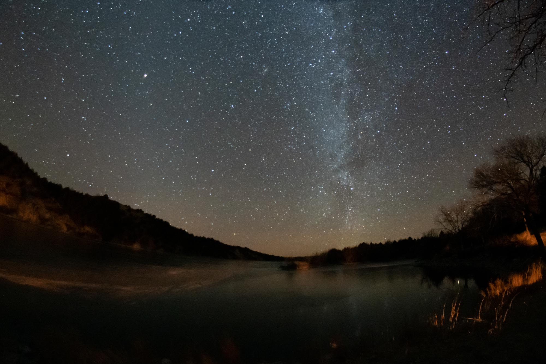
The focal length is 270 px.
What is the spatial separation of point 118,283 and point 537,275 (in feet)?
72.5

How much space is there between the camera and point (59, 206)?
3528cm

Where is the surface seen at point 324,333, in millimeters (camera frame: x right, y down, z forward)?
(1880, 5546, 10023)

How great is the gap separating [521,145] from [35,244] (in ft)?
118

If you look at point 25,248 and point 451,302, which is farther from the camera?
point 25,248

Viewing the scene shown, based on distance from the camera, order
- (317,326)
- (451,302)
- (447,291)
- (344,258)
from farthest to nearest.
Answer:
(344,258), (447,291), (451,302), (317,326)

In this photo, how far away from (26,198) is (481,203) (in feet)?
136

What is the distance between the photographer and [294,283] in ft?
87.4

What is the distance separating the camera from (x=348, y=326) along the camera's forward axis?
10.7 m

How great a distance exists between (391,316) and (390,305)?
3022 mm

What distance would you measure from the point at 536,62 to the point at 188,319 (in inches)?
517

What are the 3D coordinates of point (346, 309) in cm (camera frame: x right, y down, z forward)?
(383, 663, 1422)

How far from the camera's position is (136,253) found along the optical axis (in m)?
37.4

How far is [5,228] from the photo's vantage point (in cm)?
2158

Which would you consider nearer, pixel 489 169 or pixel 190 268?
pixel 489 169

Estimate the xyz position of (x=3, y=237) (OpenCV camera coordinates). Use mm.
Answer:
(-19031, 3916, 19281)

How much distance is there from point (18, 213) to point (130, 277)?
15656 millimetres

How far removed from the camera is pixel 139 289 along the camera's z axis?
1703 centimetres

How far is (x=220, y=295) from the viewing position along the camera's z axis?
18.3m

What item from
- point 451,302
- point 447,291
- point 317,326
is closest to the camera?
point 317,326

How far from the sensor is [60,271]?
55.1ft

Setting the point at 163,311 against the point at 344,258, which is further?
the point at 344,258

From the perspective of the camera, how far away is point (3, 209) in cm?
2502
